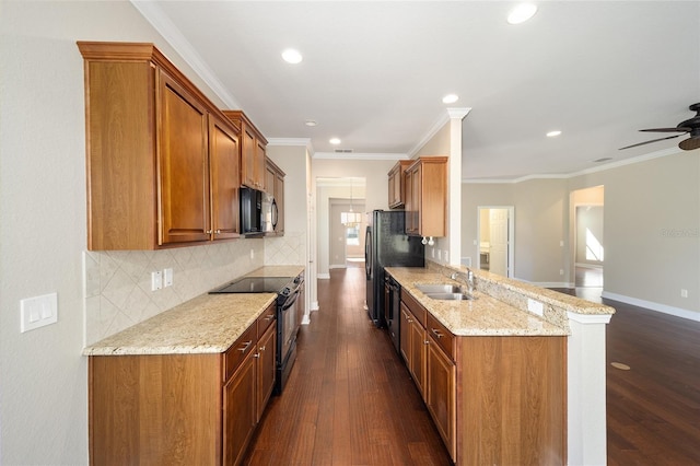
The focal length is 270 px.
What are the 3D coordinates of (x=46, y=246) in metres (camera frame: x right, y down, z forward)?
(-1.26, 0.06, 1.11)

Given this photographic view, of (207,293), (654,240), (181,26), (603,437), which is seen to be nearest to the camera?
(603,437)

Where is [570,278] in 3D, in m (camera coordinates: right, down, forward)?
(5.64, 1.16, 6.86)

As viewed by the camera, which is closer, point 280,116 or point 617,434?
point 617,434

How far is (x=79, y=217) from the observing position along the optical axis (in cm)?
125

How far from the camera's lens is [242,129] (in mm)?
2352

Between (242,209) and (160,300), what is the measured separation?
35.8 inches

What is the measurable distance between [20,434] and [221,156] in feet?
5.41

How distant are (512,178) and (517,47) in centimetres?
610

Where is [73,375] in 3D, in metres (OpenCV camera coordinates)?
(-1.26, 0.65, 1.22)

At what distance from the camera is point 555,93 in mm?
2762

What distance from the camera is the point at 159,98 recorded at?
1.31 meters

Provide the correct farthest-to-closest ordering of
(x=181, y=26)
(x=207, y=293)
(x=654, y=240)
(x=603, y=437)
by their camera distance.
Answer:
(x=654, y=240) > (x=207, y=293) > (x=181, y=26) > (x=603, y=437)

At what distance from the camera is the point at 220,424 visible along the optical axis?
1328 mm

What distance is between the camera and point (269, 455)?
1.80m

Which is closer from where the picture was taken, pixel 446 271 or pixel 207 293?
pixel 207 293

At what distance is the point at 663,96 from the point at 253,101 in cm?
438

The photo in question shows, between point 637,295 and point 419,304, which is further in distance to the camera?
point 637,295

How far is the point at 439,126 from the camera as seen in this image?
134 inches

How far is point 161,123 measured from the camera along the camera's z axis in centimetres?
133

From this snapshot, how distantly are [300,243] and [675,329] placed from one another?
5.73 meters

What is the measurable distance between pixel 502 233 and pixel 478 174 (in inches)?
83.2

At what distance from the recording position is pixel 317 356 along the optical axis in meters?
3.15
